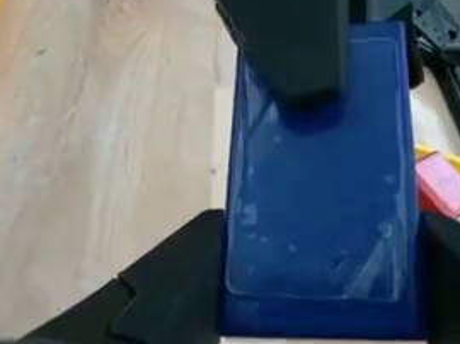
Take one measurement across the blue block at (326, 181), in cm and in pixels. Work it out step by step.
True span ≈ 3.2 cm
Endpoints: (230, 181), (413, 181)
Span in the image = 413 − 230 = 183 px
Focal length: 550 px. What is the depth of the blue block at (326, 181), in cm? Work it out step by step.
Distance = focal length × true span / span in the image = 550 × 3.2 / 183 = 9.6 cm
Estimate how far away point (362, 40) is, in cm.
10.8
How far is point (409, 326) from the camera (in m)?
0.087
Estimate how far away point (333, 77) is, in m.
0.100
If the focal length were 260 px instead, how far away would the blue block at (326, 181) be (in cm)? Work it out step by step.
Distance = focal length × true span / span in the image = 260 × 3.2 / 183 = 4.5 cm
